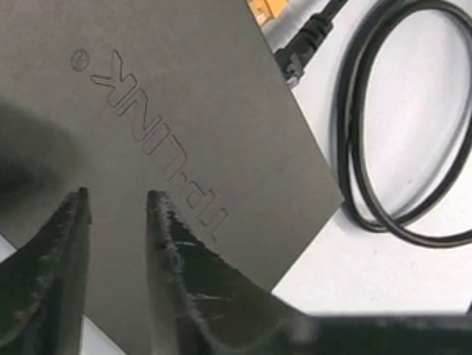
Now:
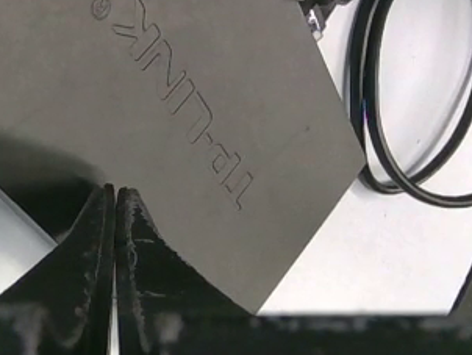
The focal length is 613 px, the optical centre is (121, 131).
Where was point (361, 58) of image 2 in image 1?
[347, 104]
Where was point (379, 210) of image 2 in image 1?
[368, 248]
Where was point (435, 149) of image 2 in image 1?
[427, 190]
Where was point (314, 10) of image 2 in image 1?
[292, 59]
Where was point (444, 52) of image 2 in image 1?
[436, 97]
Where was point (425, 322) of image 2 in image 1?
on the gripper
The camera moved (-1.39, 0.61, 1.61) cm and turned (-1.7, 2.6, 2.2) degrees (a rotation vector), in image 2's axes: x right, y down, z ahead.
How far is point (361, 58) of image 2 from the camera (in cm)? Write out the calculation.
Same point in image 1: (347, 104)
Lens distortion: small
Without the rotation = (347, 104) rotated by (1.7, -2.6, -2.2) degrees = (315, 78)
Disparity in x = 315 - 361 = -46 px
Pixels from centre = 315 - 121 = 194 px
Depth = (focal length * move right - pixels from centre * move ahead) / disparity = (613 * (-1.39) - 194 * 1.61) / (-46) = (-852.07 - 312.34) / (-46) = -1164.41 / (-46) = 25.3 cm
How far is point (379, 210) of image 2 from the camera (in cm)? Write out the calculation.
Same point in image 1: (368, 248)
Lens distortion: small
Without the rotation = (368, 248) rotated by (1.7, -2.6, -2.2) degrees = (339, 219)
Disparity in x = 339 - 379 = -40 px
Pixels from centre = 339 - 121 = 218 px
Depth = (focal length * move right - pixels from centre * move ahead) / disparity = (613 * (-1.39) - 218 * 1.61) / (-40) = (-852.07 - 350.98) / (-40) = -1203.05 / (-40) = 30.1 cm
